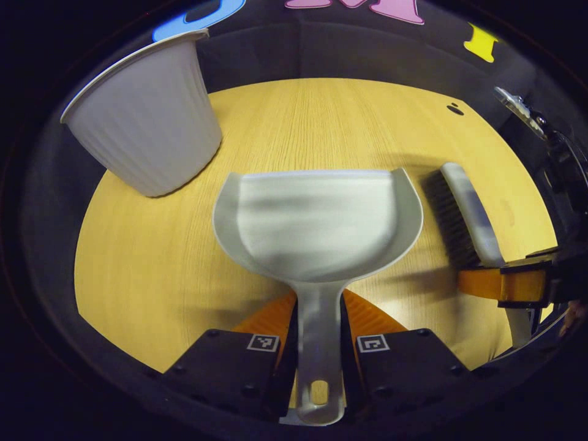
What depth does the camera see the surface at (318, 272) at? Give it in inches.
5.8 inches.

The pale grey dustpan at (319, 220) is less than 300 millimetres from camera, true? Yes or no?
Yes.

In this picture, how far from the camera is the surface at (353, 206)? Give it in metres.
0.162 metres.

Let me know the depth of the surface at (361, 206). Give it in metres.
0.162 metres.

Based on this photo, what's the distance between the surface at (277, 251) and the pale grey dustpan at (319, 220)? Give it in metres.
0.045 metres.

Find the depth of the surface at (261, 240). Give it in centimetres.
16.1 centimetres.

